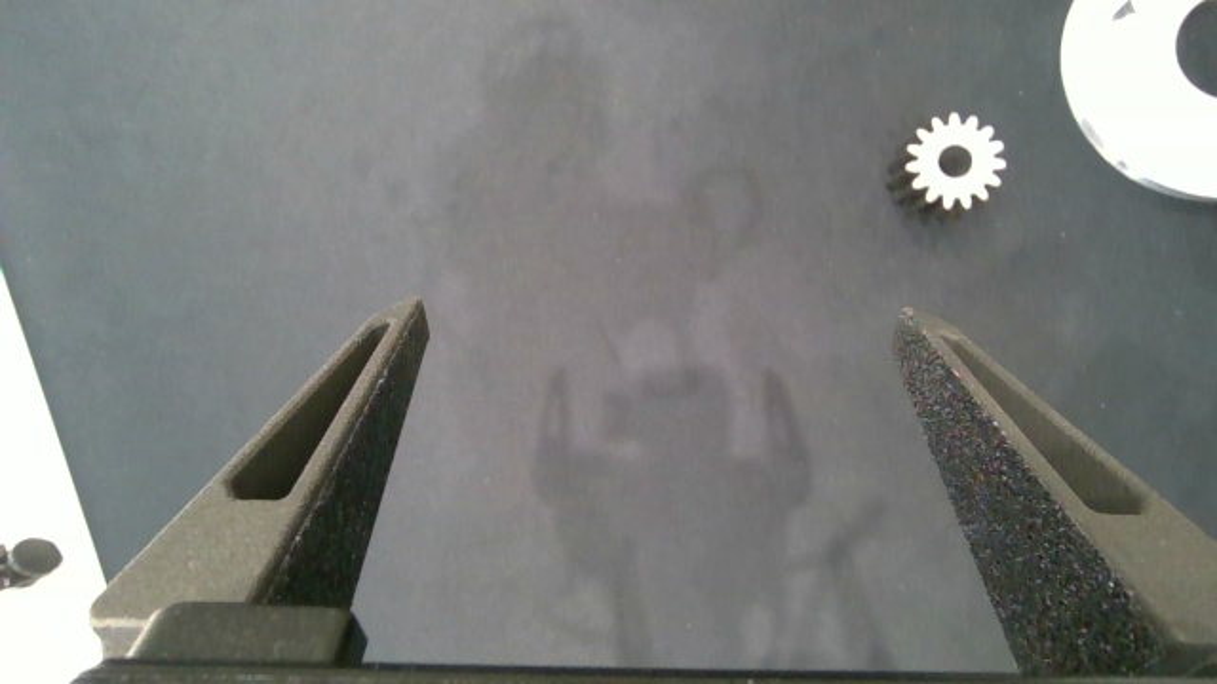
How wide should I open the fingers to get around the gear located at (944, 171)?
Approximately 4.0 cm.
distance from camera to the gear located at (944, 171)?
28.0 cm or so.
